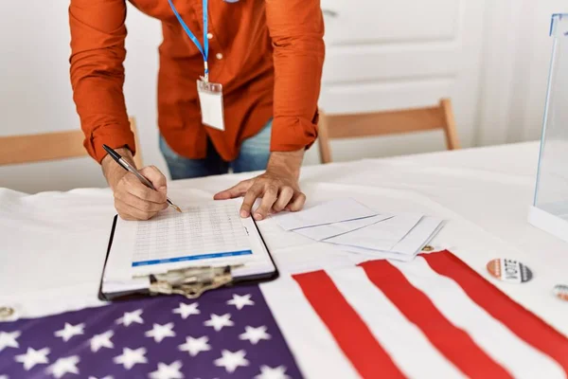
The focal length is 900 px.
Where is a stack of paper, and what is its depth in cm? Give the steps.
Location: (363, 228)
Opposite edges: (275, 217), (432, 238)
Span in pixels = √((432 - 275)² + (238 - 217)²) = 158 px
Physical span ≈ 22.5 cm
Depth = focal length · physical span / span in pixels = 900 · 22.5 / 158 = 128.2 cm
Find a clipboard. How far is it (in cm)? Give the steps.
Location: (184, 274)
Opposite edges: (100, 283), (278, 272)
Span in pixels = √((278 - 100)² + (283 - 272)²) = 178 px
Physical span ≈ 22.2 cm
Depth = focal length · physical span / span in pixels = 900 · 22.2 / 178 = 112.2 cm
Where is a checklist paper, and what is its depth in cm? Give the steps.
Location: (186, 243)
Opposite edges: (111, 248), (260, 237)
Span in pixels = √((260 - 111)² + (248 - 237)²) = 149 px
Physical span ≈ 20.4 cm
Depth = focal length · physical span / span in pixels = 900 · 20.4 / 149 = 123.2 cm
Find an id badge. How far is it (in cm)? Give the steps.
Location: (211, 103)
Opposite edges: (205, 81), (218, 129)
Span in pixels = √((218 - 205)² + (129 - 81)²) = 50 px
Physical span ≈ 8.9 cm
Depth = focal length · physical span / span in pixels = 900 · 8.9 / 50 = 160.2 cm
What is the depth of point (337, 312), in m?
1.061
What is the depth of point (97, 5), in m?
1.479
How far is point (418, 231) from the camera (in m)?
1.262
